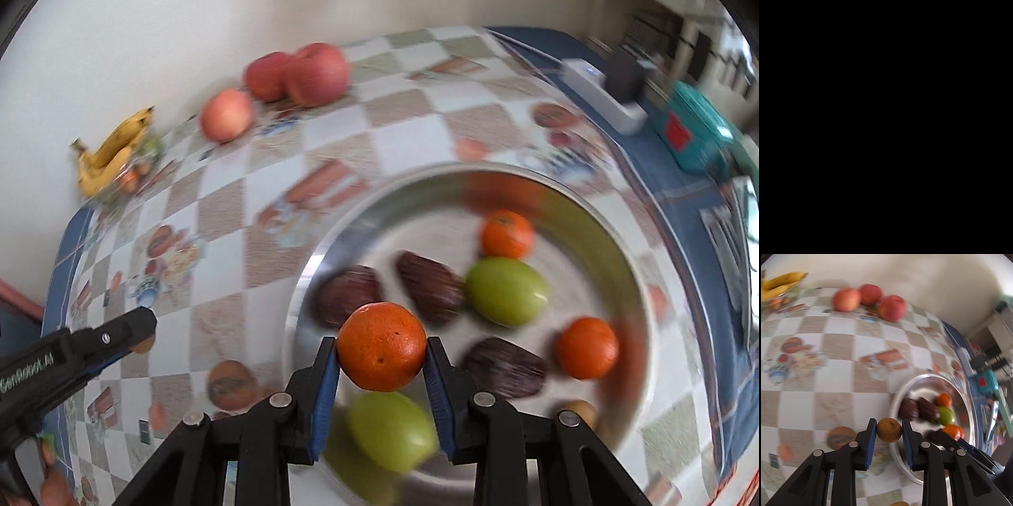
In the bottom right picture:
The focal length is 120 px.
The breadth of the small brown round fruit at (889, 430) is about 2.6 centimeters.
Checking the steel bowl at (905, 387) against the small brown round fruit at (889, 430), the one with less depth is the small brown round fruit.
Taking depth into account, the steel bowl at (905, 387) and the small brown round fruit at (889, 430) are 10.7 centimeters apart.
